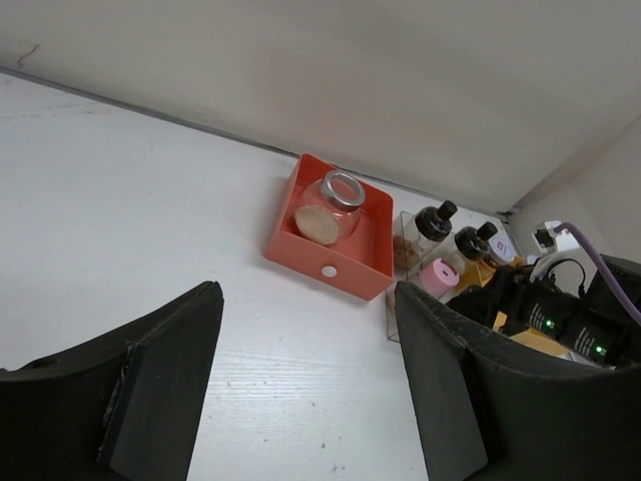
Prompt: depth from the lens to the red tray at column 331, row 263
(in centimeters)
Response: It's about 55.6 centimetres away.

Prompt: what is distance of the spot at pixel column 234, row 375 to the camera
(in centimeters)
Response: Depth: 44.8 centimetres.

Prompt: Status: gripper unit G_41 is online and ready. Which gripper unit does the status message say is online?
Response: G_41

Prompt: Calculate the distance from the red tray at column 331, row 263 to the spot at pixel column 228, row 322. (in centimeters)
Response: It comes to 16.3 centimetres.

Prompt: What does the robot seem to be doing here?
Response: Sorting or handling containers on a table

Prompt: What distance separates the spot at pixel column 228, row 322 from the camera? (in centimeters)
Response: It's about 48.2 centimetres away.

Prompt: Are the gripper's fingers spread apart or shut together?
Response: Open

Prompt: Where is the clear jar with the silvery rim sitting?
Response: The clear jar is inside the red tray.

